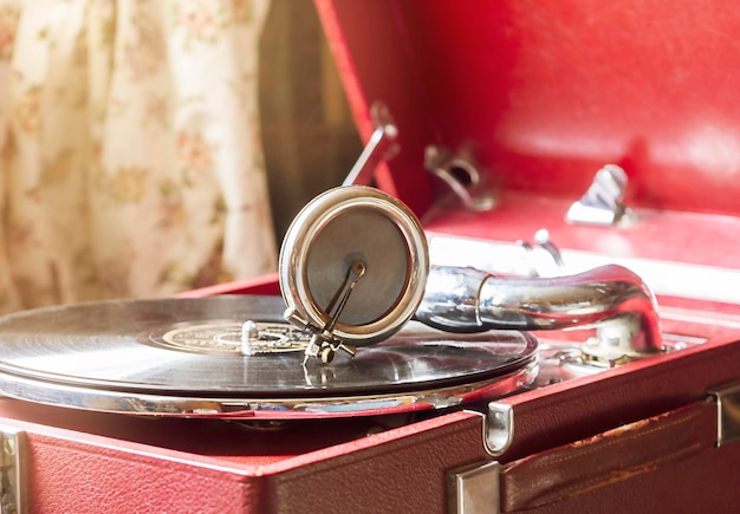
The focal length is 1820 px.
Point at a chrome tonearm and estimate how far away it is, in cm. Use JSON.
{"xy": [547, 307], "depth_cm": 79.4}
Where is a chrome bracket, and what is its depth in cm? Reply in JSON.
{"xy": [375, 147], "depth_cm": 97.5}
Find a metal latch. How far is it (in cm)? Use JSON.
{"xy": [603, 200], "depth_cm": 97.0}
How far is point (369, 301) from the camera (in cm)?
77.1
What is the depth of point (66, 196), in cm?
118.0
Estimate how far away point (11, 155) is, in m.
1.135
